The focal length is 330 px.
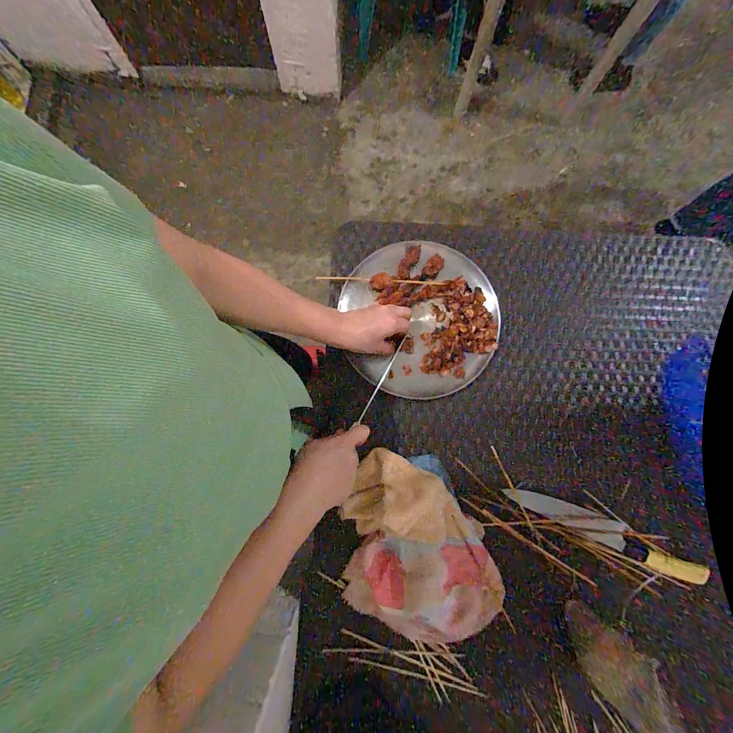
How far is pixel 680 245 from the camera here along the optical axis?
602 millimetres

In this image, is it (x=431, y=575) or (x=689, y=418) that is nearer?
(x=431, y=575)

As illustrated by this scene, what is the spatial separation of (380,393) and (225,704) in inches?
15.54

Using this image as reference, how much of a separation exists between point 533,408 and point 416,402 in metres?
0.200

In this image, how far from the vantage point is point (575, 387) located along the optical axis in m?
0.564

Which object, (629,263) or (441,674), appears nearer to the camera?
(441,674)

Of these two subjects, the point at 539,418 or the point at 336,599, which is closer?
the point at 336,599

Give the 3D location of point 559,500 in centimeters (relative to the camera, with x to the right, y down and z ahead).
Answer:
(30.7, 21.3, 52.2)

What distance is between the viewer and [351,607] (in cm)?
49.7

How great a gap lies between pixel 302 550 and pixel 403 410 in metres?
0.268

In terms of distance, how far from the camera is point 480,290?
564 mm

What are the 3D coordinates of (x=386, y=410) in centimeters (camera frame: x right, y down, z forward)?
(3.3, 7.3, 54.1)

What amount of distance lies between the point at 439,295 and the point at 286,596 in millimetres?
539

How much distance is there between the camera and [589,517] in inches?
20.23

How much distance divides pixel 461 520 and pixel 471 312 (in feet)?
1.082

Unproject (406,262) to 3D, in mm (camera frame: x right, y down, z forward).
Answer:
(72, -185, 583)

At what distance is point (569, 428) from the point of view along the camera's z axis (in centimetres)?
54.8

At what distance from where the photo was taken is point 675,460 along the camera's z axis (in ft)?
1.714

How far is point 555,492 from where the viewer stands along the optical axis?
1.718 feet

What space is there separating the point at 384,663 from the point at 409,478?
275mm

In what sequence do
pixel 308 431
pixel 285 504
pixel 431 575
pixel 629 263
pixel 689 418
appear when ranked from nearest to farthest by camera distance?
pixel 285 504 < pixel 308 431 < pixel 431 575 < pixel 689 418 < pixel 629 263

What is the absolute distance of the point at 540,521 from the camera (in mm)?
511

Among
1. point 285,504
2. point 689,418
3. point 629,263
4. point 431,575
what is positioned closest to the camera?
point 285,504
